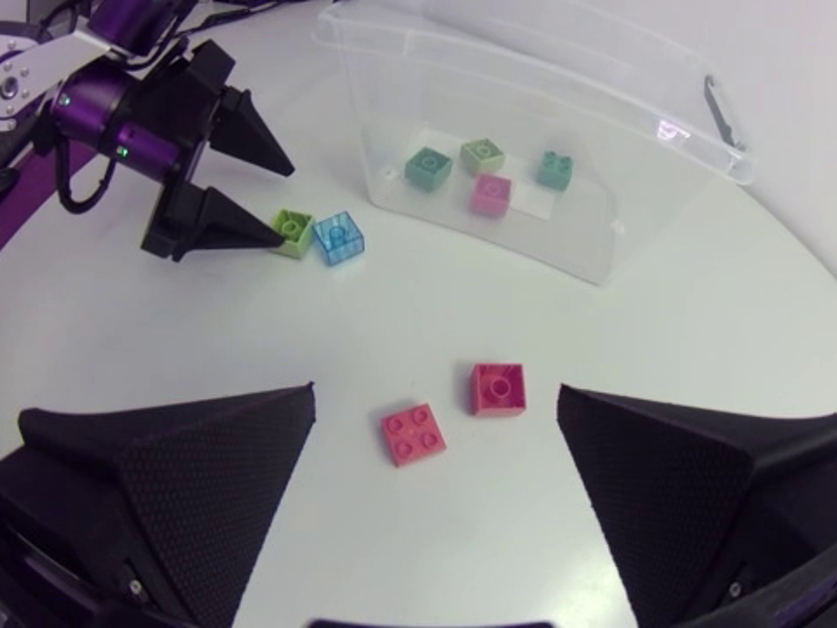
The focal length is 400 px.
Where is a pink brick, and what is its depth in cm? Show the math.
Position in the image: (412, 433)
Edges: (387, 444), (436, 426)
Span in pixels = sqrt((436 - 387)^2 + (444 - 426)^2) = 52 px
Physical span ≈ 3.2 cm
Depth = focal length * physical span / span in pixels = 400 * 3.2 / 52 = 24.6 cm
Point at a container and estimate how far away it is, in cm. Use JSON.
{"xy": [532, 75], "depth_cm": 17.7}
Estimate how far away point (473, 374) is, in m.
0.258
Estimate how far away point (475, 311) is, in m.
0.301
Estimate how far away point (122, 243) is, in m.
0.300
